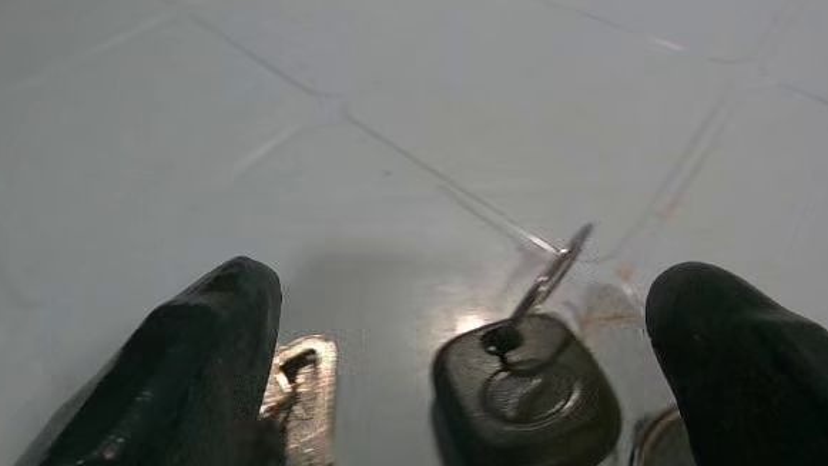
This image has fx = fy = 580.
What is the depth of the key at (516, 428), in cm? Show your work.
Real size ~ 3.0 cm
Opposite edges: (452, 439), (619, 412)
Size in pixels = sqrt((619 - 452)**2 + (439 - 412)**2) = 169 px
Distance = focal length * real size / size in pixels = 580 * 3.0 / 169 = 10.3 cm
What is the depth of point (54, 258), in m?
0.148
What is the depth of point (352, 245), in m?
0.144
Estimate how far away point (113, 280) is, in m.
0.142
